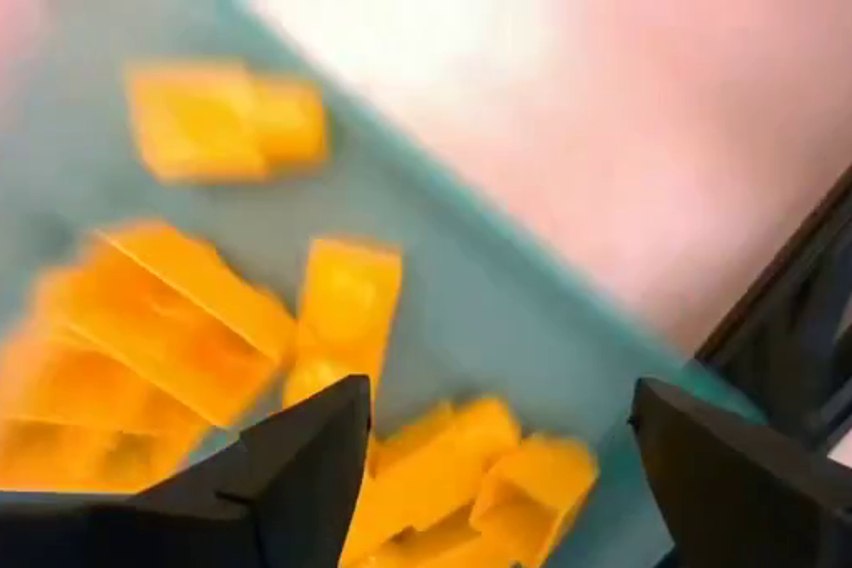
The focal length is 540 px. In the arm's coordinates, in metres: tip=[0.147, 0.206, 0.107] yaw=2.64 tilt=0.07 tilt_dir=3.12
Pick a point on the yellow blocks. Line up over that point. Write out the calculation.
Yellow blocks: pixel (191, 334)
Spot straight below the gripper: (465, 249)
Offset right in the image: about -0.095 m
Offset up in the image: about -0.016 m
Image right, in the arm's axes = (cos(yaw), sin(yaw)) = (cos(2.64), sin(2.64)) = (-0.877, 0.481)
Image up, in the arm's axes = (-sin(yaw), cos(yaw)) = (-0.481, -0.877)
Move = offset right * image right + offset up * image up = -0.095 * (-0.877, 0.481) + (-0.016) * (-0.481, -0.877) = (0.091, -0.032) m
Goal = tip + move = (0.147, 0.206) + (0.091, -0.032) = (0.238, 0.174) m
Length of the move = sqrt(0.091^2 + (-0.032)^2) = 0.096 m
Lined up already (within 0.02 m)? 0.096 >= 0.02, so no
